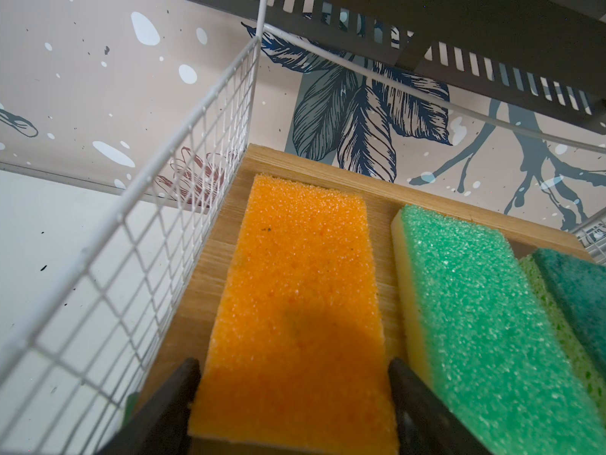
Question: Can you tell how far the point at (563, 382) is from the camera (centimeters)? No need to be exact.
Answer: 12 centimeters.

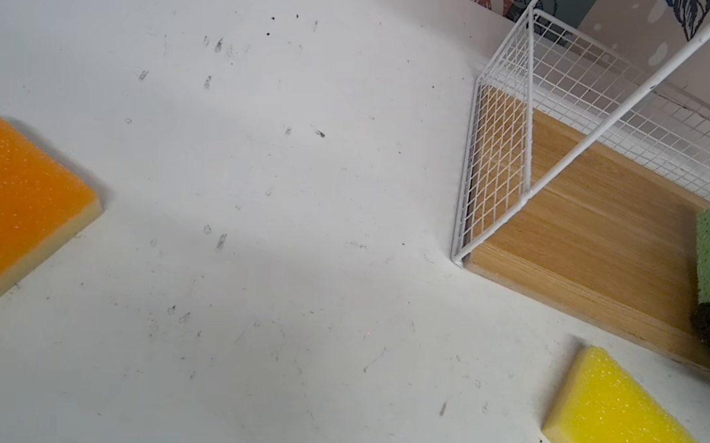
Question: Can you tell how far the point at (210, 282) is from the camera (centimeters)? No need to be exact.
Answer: 25 centimeters.

